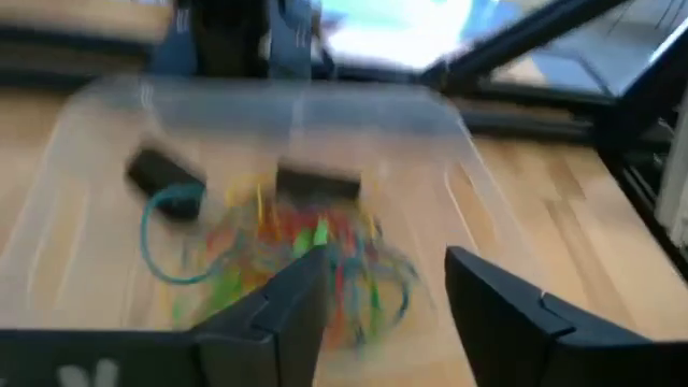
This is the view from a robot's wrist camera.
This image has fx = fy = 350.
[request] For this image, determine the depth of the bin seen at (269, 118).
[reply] 11.1 in
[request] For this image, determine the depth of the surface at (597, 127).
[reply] 13.4 in
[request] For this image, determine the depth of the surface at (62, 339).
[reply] 1.4 in
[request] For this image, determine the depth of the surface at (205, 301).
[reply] 7.4 in
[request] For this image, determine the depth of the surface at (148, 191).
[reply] 7.3 in
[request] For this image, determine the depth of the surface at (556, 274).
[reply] 9.6 in
